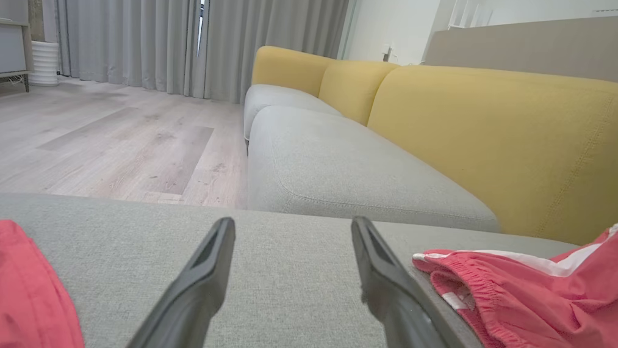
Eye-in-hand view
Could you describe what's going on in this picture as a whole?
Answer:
A gripper with two dark grey fingers is held over a grey upholstered seat, with red fabric on either side of it. Beyond it, a sofa with grey cushions and a yellow backrest stretches across a room with a pale wood-look floor. Long grey curtains hang in the background.
Estimate the camera's range to the spot at [559, 298]. Use meters. Tell me briefly.
Answer:
Somewhere near 0.26 meters.
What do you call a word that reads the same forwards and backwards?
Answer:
A word that reads the same in both directions is called a palindrome.
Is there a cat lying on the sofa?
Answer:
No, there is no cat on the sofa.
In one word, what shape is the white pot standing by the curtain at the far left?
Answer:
Cylindrical
